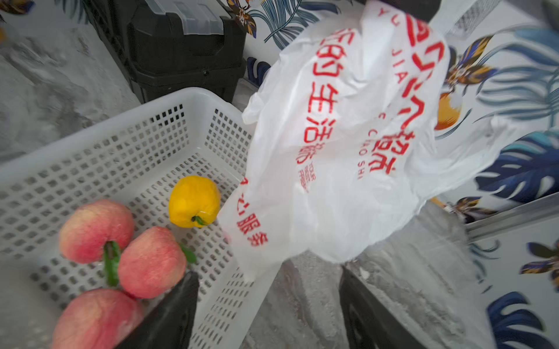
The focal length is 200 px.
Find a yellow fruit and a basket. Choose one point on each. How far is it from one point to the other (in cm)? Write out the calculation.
Yellow fruit: pixel (194, 201), depth ≈ 27.1 cm
Basket: pixel (90, 145), depth ≈ 22.8 cm
Gap in the image plane ≈ 12.4 cm
Depth gap = 27.1 − 22.8 = 4.3 cm
Distance = √(gap in the image plane² + depth gap²) = √(12.4² + 4.3²) = 13.1 cm
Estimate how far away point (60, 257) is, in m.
0.24
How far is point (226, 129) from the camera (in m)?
0.37
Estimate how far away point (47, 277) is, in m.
0.22
